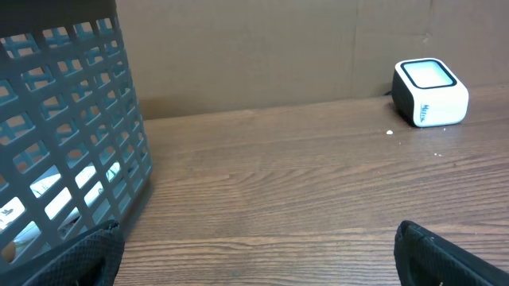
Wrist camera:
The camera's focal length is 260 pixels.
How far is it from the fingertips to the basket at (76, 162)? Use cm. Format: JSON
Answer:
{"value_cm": 21.1}
